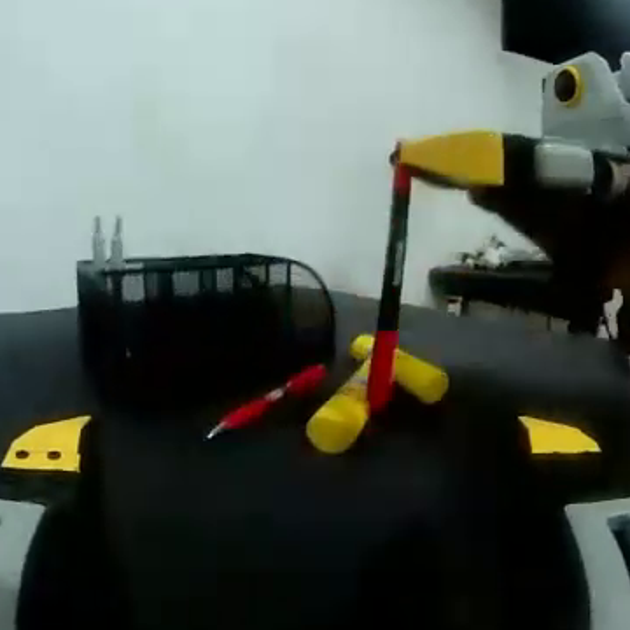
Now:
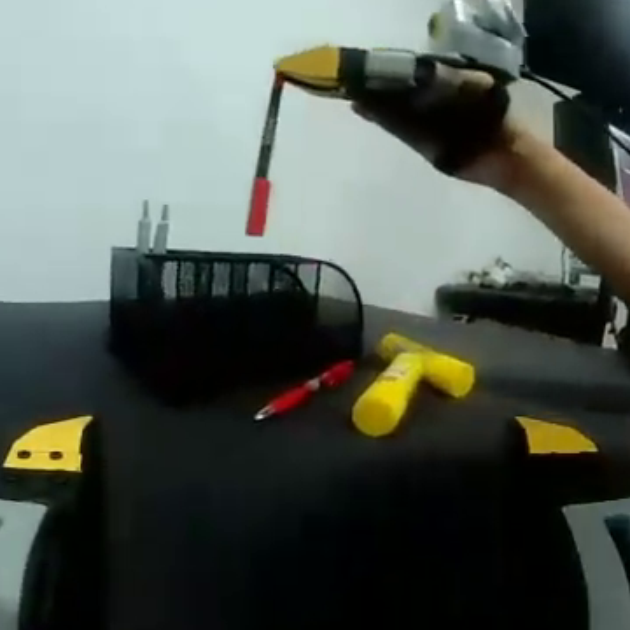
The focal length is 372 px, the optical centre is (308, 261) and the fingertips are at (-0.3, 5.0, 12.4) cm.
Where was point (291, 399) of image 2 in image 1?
[249, 413]
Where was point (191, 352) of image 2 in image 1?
[158, 362]
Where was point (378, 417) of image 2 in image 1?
[334, 434]
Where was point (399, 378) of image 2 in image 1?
[361, 390]
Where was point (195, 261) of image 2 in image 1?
[154, 272]
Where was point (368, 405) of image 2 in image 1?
[323, 421]
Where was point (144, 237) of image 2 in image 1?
[99, 252]
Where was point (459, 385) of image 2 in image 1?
[431, 393]
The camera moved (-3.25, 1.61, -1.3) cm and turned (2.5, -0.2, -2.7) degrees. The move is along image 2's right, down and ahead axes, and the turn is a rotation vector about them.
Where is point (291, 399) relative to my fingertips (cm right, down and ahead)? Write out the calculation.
Same point in image 1: (249, 413)
Lens distortion: too large to triangulate
Estimated depth ~ 24.4 cm
Right of the camera ~ -1.2 cm
Down from the camera ~ 9.6 cm
Offset = (right, down, depth) - fingertips = (-1.2, 9.6, 24.4) - (-0.3, 5.0, 12.4) = (-0.9, 4.6, 12.0) cm
Between the fingers? no
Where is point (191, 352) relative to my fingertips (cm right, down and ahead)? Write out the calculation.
Same point in image 1: (158, 362)
Lens distortion: too large to triangulate
Estimated depth ~ 30.0 cm
Right of the camera ~ -10.0 cm
Down from the camera ~ 7.8 cm
Offset = (right, down, depth) - fingertips = (-10.0, 7.8, 30.0) - (-0.3, 5.0, 12.4) = (-9.7, 2.8, 17.6) cm
Between the fingers? no
